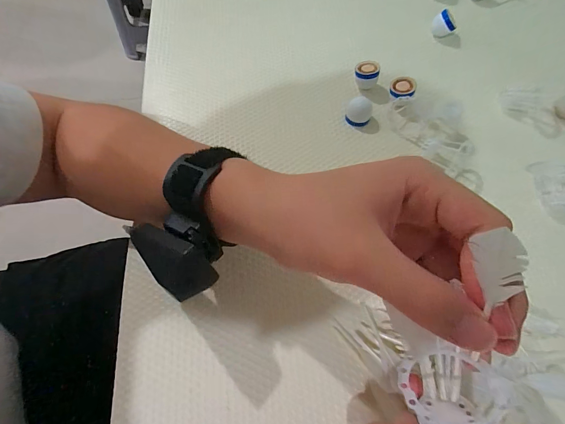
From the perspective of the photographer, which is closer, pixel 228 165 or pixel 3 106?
pixel 228 165

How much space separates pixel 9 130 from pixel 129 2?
1443 mm

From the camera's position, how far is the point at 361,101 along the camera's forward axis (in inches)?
13.29

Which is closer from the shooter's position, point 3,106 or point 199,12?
point 3,106

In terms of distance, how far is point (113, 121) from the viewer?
0.883ft

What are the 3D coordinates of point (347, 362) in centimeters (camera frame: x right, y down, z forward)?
(4.9, 11.5, 23.9)

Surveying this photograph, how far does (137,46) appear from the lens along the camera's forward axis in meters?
1.435

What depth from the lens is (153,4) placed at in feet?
4.252

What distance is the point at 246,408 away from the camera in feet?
0.753

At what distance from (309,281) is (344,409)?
3.75 inches

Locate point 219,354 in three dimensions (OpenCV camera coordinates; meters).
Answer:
(-0.049, 0.112, 0.246)

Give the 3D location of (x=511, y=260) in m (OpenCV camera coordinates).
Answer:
(0.083, 0.018, 0.114)

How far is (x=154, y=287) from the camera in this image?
29.9cm

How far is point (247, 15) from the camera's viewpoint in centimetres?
123.0

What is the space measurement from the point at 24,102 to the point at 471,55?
47.1 cm

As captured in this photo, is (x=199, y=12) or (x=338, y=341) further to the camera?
(x=199, y=12)

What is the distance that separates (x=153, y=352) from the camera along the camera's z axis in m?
0.274

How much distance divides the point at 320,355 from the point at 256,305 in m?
0.064

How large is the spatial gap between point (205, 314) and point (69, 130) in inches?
7.58

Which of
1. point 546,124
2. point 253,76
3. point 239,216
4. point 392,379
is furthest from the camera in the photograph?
point 253,76

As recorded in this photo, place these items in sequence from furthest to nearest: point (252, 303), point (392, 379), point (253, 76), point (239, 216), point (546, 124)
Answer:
point (253, 76) > point (546, 124) > point (252, 303) > point (392, 379) > point (239, 216)

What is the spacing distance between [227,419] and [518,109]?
1.351ft

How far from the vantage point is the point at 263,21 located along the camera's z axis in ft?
4.226
